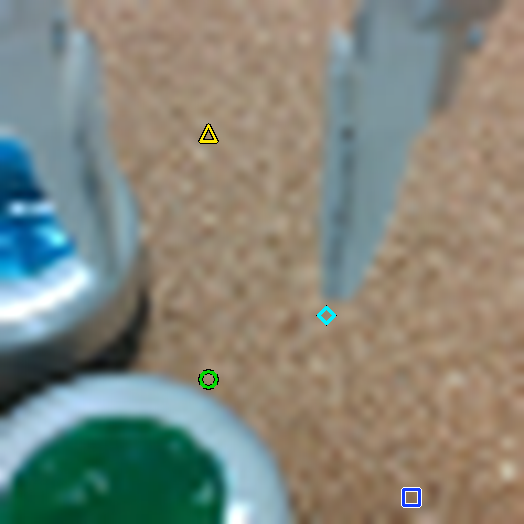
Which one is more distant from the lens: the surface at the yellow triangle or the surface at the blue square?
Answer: Probably the surface at the yellow triangle.
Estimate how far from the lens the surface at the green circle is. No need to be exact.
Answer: Approximately 28 cm.
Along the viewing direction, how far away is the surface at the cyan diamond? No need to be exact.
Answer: Approximately 29 cm.
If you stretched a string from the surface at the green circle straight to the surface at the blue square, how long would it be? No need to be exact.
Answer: approx 6 cm
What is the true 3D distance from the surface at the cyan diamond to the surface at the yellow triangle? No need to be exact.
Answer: I get 7 cm.
